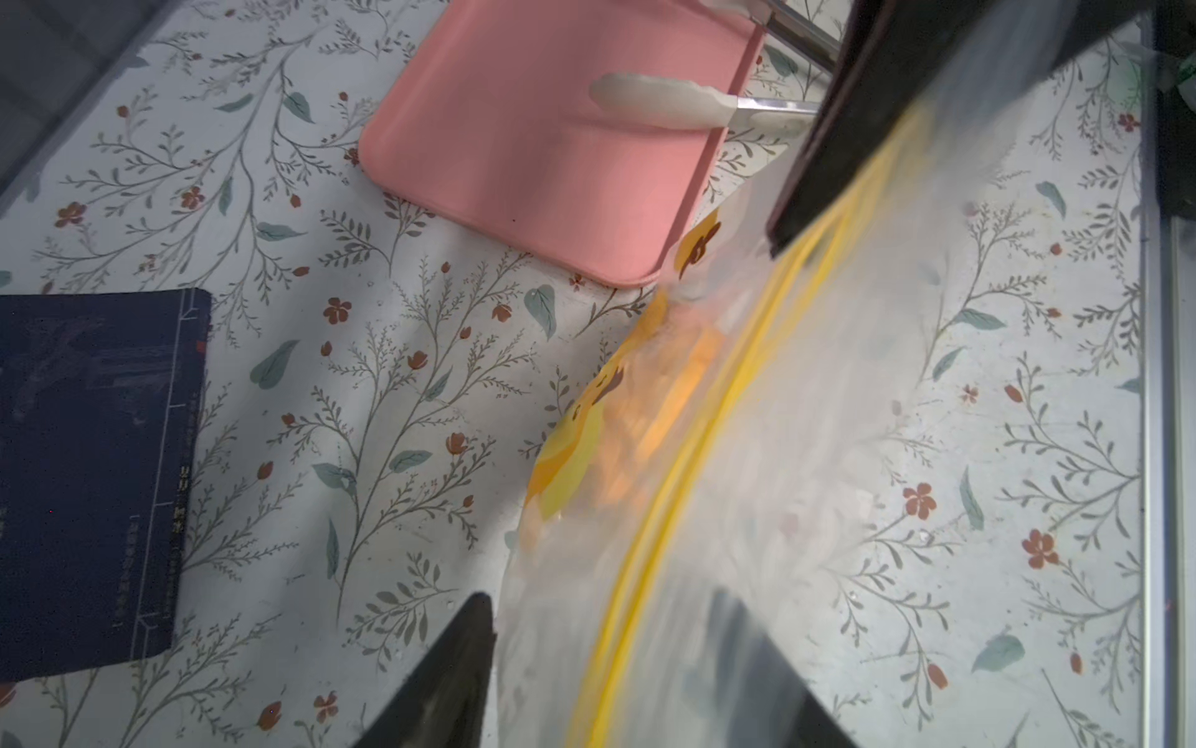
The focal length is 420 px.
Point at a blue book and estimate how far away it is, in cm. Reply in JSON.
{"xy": [101, 359], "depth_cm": 23.0}
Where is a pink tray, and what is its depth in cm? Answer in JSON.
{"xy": [488, 138], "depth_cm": 28.5}
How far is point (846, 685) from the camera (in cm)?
20.4
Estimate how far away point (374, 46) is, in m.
0.31
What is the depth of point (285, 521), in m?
0.22
